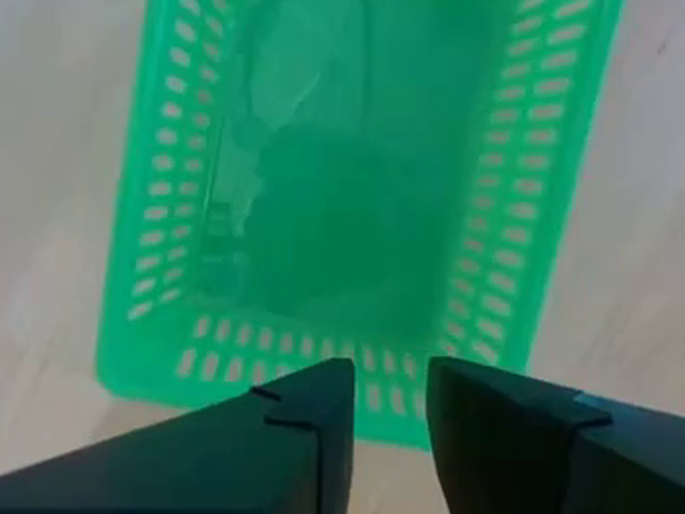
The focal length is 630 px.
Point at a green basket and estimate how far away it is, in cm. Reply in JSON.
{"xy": [372, 73], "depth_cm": 20.5}
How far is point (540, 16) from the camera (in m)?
0.187
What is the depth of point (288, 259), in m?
0.215
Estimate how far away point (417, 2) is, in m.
0.203
